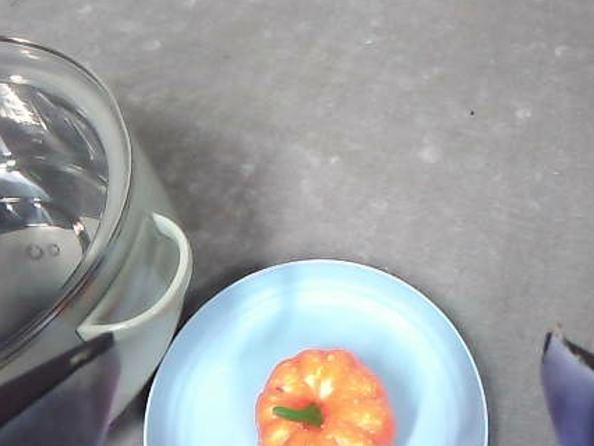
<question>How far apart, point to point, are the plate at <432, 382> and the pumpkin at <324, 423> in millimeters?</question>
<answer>92</answer>
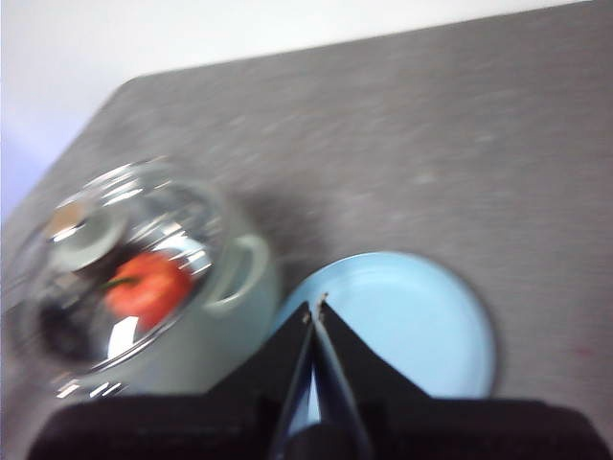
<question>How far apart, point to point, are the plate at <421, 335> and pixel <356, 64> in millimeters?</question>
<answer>493</answer>
